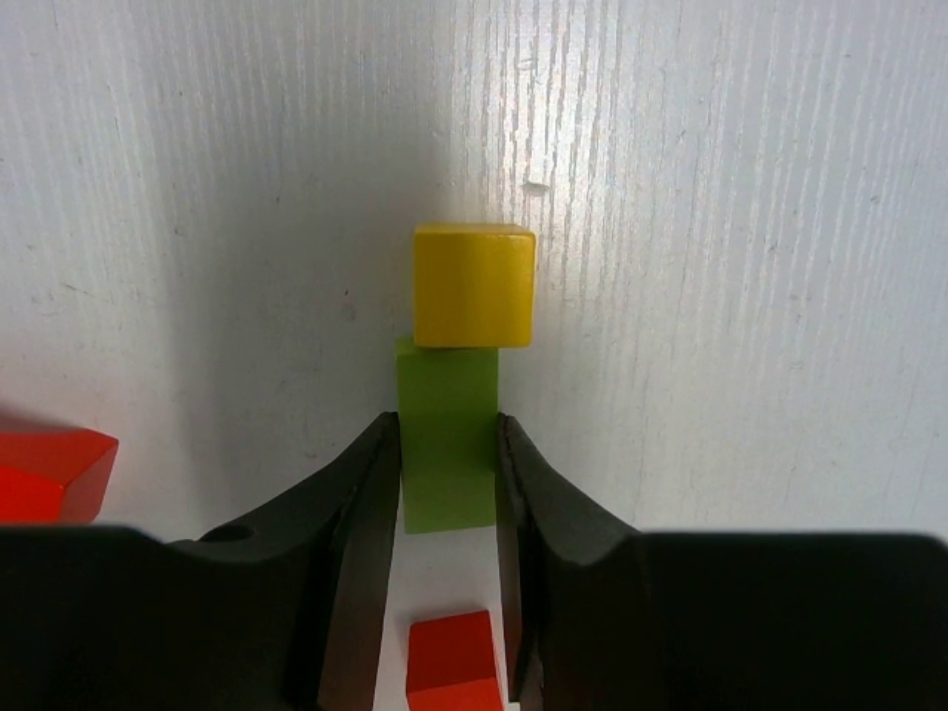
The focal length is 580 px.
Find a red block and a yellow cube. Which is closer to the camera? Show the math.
Red block: pixel (452, 670), depth ~ 15.8 cm
Yellow cube: pixel (471, 267), depth ~ 11.9 cm
Depths: 11.9 < 15.8
Closer: yellow cube
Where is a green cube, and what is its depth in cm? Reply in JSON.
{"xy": [446, 384], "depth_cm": 13.8}
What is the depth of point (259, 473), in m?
0.157
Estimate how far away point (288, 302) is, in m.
0.143
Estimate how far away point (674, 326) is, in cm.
15.1
